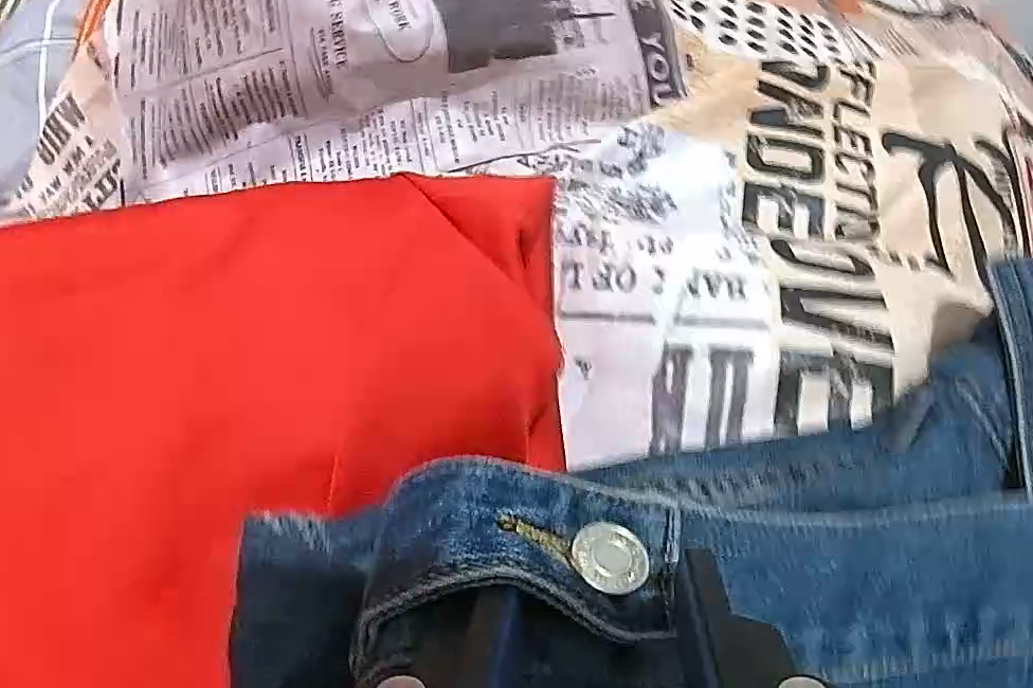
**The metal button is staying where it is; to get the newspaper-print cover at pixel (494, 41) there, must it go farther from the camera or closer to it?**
Closer

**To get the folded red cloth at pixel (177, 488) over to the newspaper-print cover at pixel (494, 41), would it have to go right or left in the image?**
Right

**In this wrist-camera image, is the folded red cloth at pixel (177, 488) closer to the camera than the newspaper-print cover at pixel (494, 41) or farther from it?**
Closer

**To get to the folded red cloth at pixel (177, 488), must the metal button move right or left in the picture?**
Left

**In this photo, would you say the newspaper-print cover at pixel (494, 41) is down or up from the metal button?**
Up

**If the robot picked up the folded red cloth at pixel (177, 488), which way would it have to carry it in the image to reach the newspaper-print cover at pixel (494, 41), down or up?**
Up

